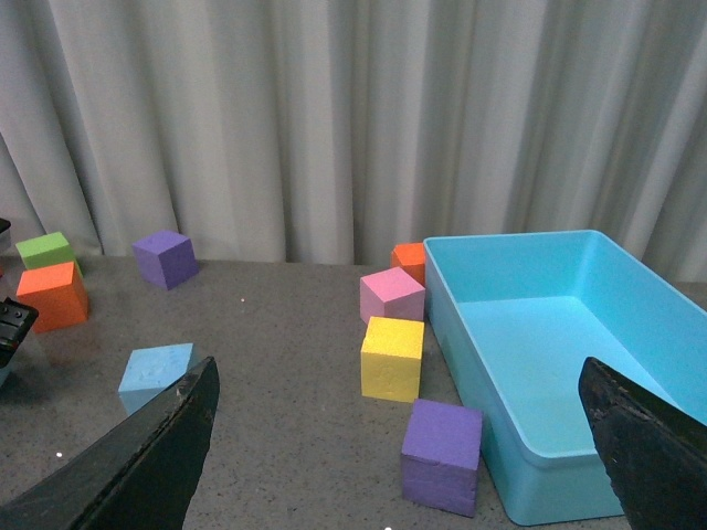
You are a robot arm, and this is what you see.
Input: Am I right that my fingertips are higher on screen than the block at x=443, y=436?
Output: Yes.
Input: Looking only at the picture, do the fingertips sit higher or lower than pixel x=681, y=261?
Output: Lower.
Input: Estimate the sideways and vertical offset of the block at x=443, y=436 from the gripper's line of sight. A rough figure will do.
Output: Right 0.06m, down 0.22m.
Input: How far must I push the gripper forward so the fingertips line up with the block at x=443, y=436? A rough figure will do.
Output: ~0.16m.
